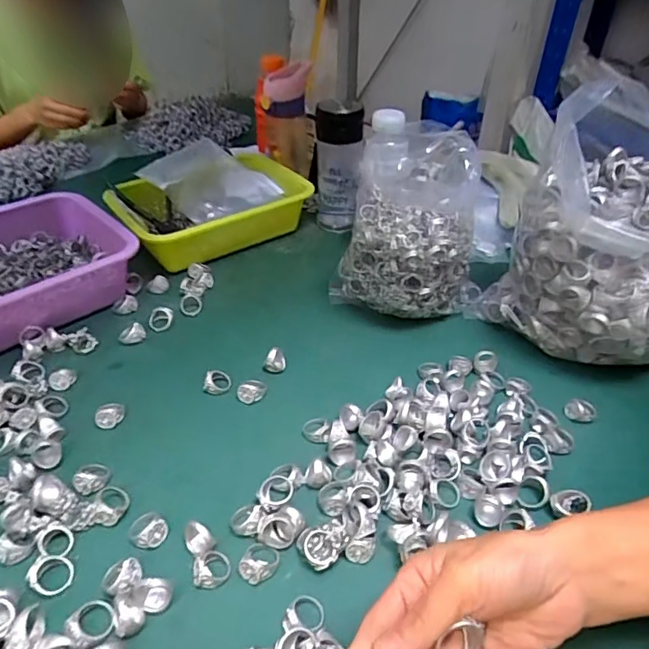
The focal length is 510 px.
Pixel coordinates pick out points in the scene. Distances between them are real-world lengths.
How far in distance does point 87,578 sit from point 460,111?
251.4 centimetres

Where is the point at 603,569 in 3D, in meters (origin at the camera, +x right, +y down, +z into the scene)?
(0.149, 0.131, 0.271)

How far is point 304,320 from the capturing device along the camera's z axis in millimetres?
656

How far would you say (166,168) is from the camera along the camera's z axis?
29.90 inches

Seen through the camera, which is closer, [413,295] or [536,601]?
[536,601]

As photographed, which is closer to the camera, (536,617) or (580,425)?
(536,617)

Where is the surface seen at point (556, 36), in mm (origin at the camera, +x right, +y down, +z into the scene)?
(793, -983, 1734)

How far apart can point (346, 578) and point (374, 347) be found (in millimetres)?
293

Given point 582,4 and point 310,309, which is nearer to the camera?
point 310,309

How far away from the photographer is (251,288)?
0.69 metres

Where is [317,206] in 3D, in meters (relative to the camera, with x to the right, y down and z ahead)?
(-0.012, -0.199, 0.860)

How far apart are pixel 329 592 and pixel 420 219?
0.38 meters

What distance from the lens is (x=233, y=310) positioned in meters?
0.66

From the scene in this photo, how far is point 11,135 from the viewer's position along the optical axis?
1060mm

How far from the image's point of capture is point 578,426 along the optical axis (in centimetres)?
49.1

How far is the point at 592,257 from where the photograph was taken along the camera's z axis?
1.628ft

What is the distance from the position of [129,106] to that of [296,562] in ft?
3.68

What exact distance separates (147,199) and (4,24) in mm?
735

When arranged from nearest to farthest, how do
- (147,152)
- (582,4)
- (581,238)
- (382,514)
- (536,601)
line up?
1. (536,601)
2. (382,514)
3. (581,238)
4. (147,152)
5. (582,4)

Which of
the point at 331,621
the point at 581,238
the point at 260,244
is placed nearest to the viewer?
the point at 331,621

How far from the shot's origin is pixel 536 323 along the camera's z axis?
54.8cm

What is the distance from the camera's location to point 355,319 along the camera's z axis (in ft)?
2.09

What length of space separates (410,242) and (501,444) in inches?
8.63
